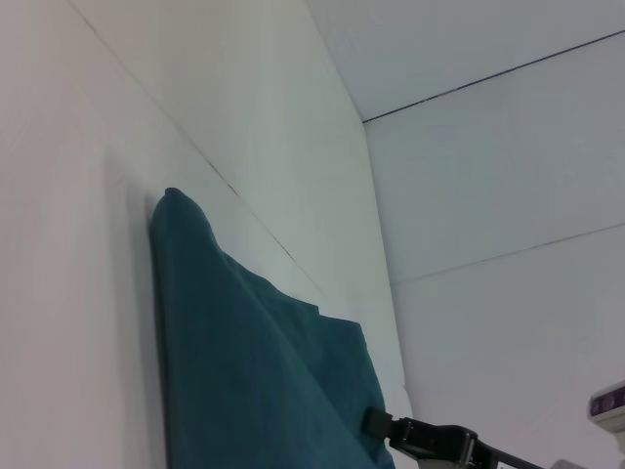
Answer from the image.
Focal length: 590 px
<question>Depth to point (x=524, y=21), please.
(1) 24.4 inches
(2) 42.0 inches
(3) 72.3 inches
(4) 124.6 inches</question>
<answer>2</answer>
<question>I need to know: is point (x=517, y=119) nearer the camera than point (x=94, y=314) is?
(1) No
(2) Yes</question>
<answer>1</answer>
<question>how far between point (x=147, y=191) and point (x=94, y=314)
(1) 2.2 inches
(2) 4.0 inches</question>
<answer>2</answer>
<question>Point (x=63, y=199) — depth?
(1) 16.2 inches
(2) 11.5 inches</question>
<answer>2</answer>
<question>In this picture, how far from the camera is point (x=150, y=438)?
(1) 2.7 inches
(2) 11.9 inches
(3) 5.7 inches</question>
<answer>2</answer>
